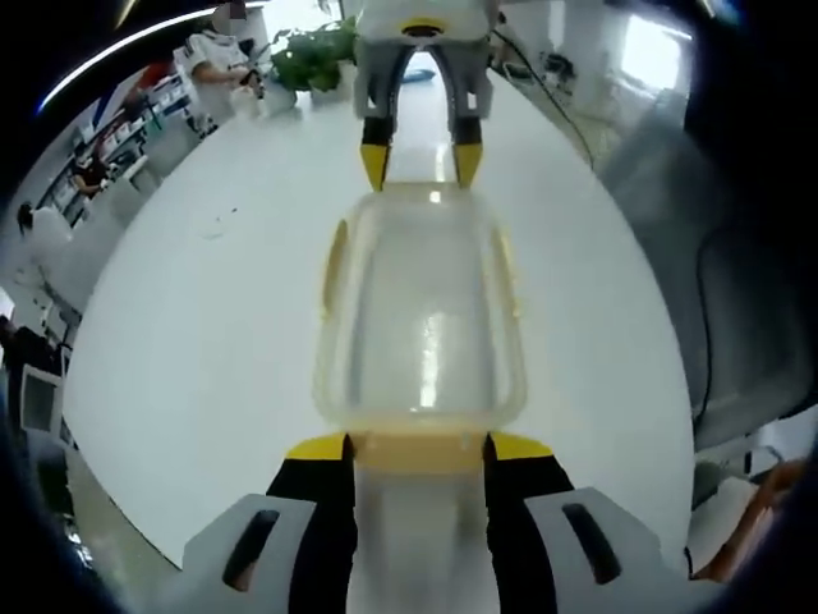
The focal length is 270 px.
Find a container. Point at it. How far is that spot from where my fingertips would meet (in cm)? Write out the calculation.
Where the fingertips would meet: pixel (411, 411), depth ≈ 12.4 cm
Container: pixel (422, 354), depth ≈ 19.4 cm
Forward = object depth - fingertip depth = 19.4 - 12.4 = 7.0 cm
Right of the fingertips ≈ 0.6 cm
Down from the fingertips ≈ -1.6 cm
Straight-line distance = √(forward² + right² + down²) = √(7.0² + 0.6² + (-1.6)²) = 7.2 cm
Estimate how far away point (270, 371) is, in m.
0.21
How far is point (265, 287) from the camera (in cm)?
25.7
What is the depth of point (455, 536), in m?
0.14
